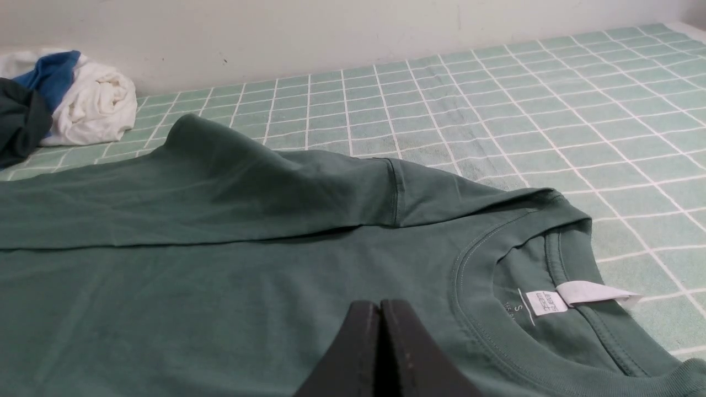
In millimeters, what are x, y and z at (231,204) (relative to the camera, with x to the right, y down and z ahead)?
(-120, -3, 456)

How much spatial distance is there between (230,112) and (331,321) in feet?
1.425

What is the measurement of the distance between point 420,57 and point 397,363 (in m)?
0.724

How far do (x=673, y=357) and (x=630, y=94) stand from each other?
375 millimetres

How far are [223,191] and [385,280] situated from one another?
0.652ft

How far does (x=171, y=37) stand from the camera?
0.727m

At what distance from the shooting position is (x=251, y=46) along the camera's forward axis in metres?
0.741

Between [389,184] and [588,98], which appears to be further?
[588,98]

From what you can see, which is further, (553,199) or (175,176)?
(175,176)

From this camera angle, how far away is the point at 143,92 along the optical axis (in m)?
0.779

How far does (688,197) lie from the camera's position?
0.396m

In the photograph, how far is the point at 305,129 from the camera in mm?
601

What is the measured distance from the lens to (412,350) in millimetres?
90

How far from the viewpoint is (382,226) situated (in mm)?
411

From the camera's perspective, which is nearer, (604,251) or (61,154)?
(604,251)

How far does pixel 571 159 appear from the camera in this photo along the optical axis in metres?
0.463

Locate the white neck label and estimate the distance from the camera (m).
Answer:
(551, 301), 0.313 m

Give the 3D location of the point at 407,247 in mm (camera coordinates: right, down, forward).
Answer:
(34, 31, 385)
